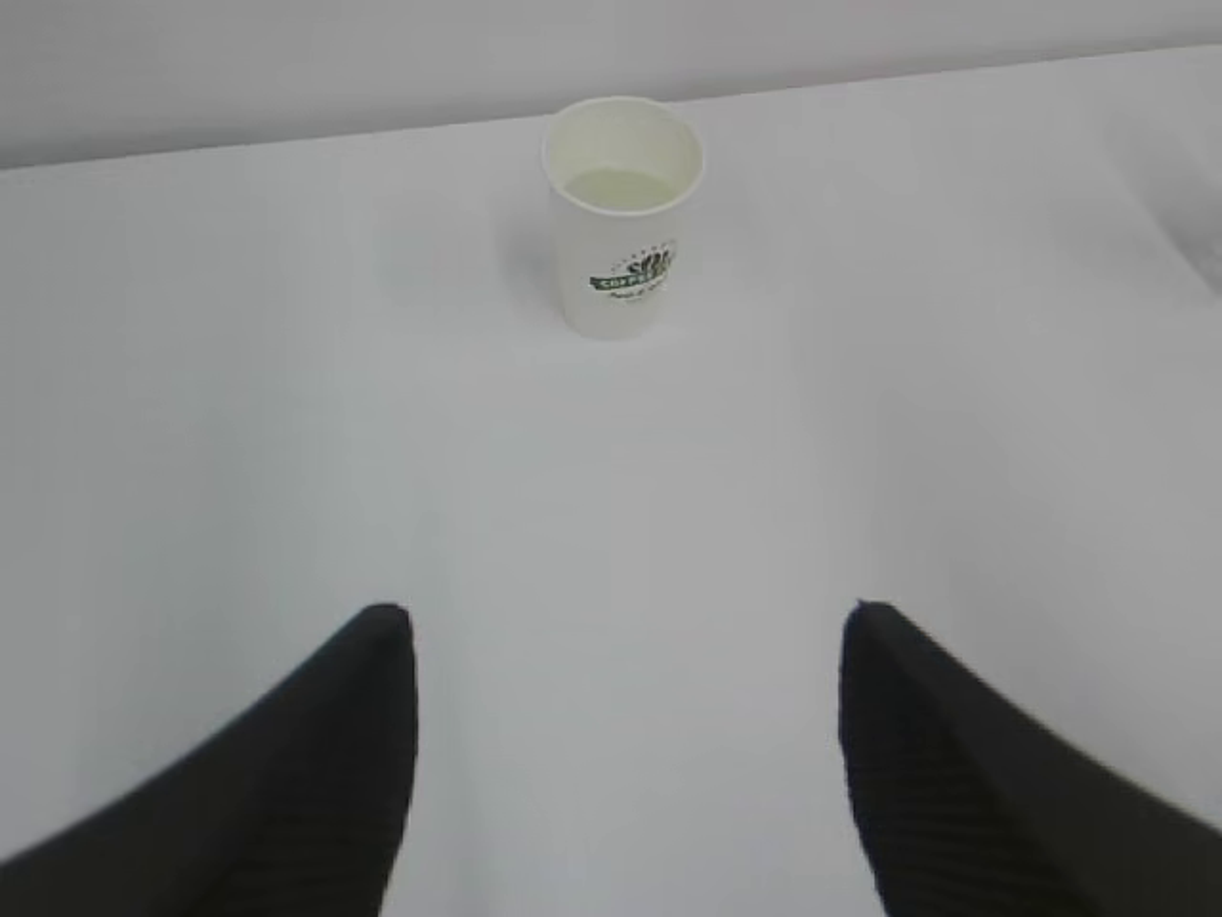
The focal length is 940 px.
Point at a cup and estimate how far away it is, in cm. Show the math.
Position in the image: (621, 157)
Edge pixels: (623, 98), (623, 337)
Apparent size = 337 - 98 = 239 px
Actual size ~ 13.1 cm
Depth = focal length * actual size / apparent size = 940 * 13.1 / 239 = 51.5 cm
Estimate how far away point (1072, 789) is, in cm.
7.8
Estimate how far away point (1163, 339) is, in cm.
57.9
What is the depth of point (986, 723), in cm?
8.9
